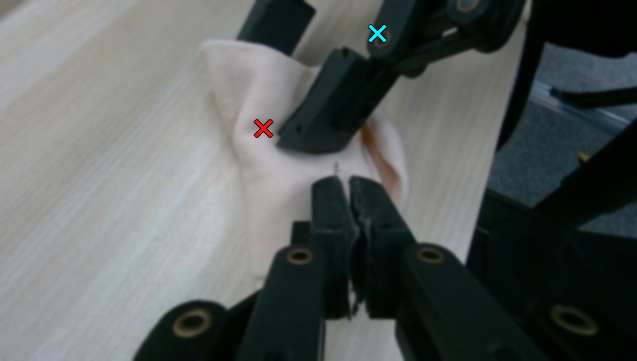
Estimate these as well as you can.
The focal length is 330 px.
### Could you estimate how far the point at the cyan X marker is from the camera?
3.7 in

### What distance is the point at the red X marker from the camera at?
4.3 in

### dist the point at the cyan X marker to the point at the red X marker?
1.8 in

